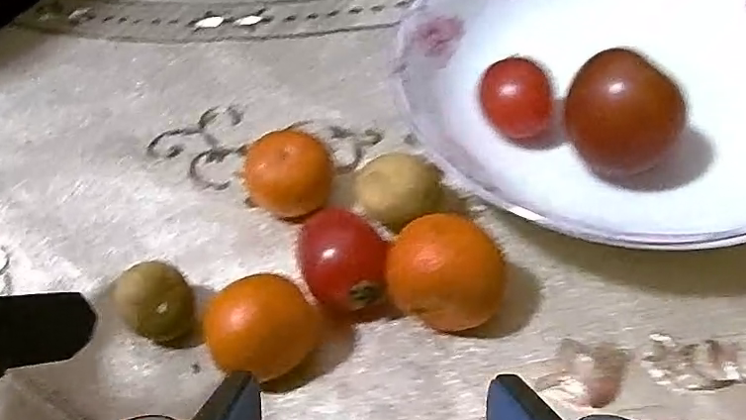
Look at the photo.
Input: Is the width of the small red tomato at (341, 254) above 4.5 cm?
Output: nope
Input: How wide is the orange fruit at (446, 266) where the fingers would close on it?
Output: 3.5 cm
